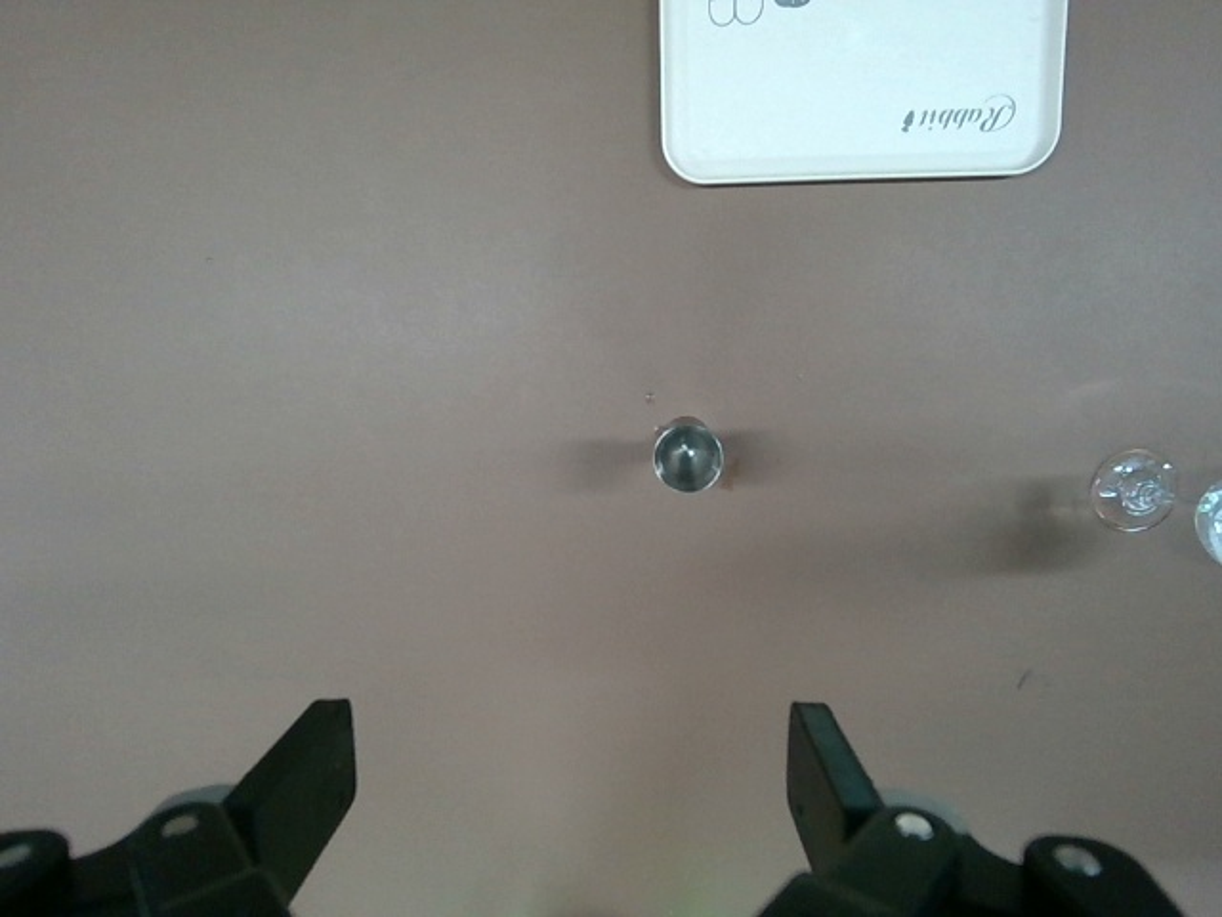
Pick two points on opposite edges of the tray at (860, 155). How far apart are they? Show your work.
Actual size ≈ 31.3 cm
Edge pixels: (659, 92), (1062, 92)
Size in the image = 1062 − 659 = 403 px
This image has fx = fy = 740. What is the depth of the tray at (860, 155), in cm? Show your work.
Distance from the camera = focal length × actual size / size in the image = 740 × 31.3 / 403 = 57.5 cm
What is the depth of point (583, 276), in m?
0.607
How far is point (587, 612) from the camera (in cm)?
64.7
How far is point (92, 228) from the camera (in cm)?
61.7
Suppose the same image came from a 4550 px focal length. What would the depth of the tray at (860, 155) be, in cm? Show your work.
Distance from the camera = focal length × actual size / size in the image = 4550 × 31.3 / 403 = 353.4 cm
